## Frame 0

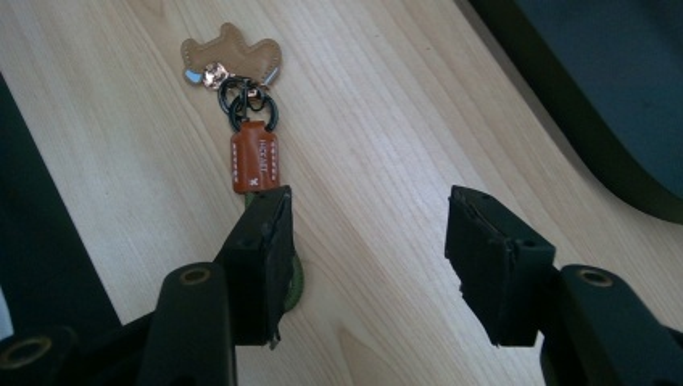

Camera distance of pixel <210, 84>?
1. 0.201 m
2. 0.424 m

1

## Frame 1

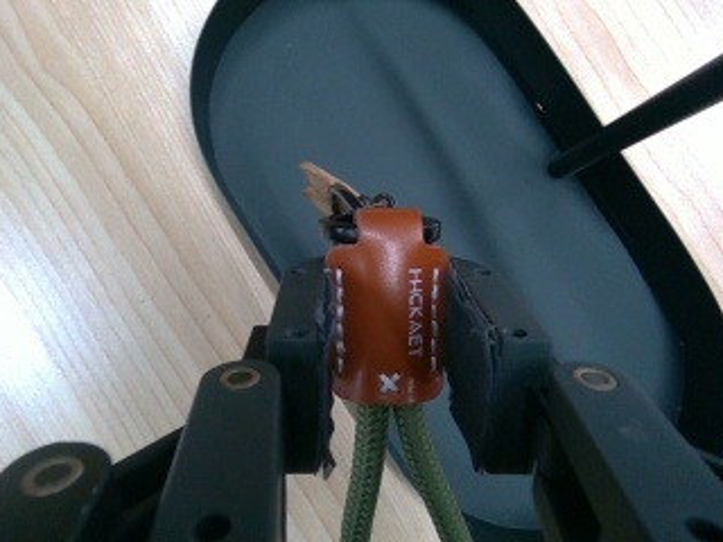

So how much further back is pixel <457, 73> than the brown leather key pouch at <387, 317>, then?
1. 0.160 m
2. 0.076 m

1

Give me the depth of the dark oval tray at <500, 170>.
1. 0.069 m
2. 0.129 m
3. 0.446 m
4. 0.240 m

4

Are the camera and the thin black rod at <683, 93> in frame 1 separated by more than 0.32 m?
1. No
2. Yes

1

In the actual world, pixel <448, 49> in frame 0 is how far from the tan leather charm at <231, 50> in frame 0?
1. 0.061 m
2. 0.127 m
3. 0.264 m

2

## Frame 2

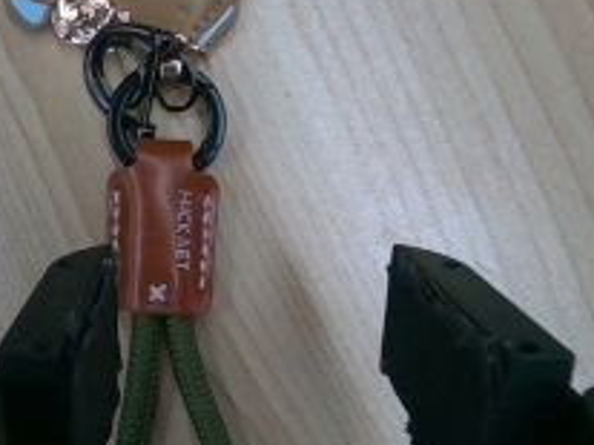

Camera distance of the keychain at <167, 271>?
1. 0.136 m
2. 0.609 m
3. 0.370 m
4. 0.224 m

1

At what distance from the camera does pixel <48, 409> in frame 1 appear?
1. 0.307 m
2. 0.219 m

2

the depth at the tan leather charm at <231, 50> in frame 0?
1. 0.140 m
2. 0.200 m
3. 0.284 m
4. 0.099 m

2

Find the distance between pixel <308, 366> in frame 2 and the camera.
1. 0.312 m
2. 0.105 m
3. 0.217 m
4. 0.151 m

4

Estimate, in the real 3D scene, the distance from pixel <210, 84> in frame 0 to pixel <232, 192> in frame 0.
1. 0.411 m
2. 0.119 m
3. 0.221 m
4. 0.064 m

4

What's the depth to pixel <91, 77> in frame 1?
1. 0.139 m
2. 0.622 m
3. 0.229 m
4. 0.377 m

3

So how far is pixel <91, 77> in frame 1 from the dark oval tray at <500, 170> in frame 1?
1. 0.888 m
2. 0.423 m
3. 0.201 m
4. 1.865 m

3

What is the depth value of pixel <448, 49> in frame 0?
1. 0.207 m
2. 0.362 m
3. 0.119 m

1

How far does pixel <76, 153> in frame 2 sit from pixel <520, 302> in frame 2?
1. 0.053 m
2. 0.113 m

2

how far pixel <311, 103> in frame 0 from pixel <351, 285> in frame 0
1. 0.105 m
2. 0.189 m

1

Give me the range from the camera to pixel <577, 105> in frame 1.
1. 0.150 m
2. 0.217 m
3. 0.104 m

2

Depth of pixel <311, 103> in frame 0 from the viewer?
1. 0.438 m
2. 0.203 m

2

